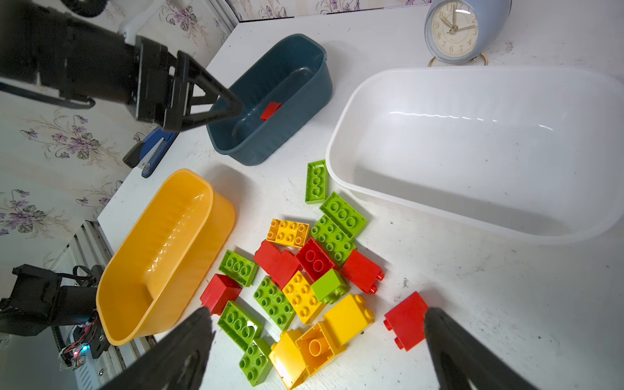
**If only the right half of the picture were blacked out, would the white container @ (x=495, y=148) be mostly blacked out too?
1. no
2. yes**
2

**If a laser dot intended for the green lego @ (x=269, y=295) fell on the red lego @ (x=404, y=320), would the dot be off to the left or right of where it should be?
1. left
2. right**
2

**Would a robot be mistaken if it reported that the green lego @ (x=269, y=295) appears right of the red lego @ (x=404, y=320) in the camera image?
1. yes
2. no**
1

